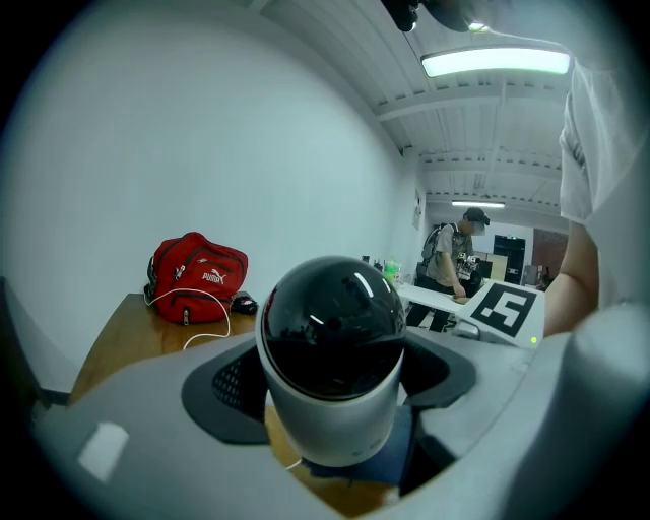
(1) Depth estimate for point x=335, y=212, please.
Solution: 120.9 centimeters
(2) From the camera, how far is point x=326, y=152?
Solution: 103.8 centimeters
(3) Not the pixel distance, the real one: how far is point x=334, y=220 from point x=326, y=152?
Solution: 53.9 centimeters
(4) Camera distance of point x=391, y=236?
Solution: 210.8 centimeters
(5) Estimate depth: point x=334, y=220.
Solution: 122.0 centimeters
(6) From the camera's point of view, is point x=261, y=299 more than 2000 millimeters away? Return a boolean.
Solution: false
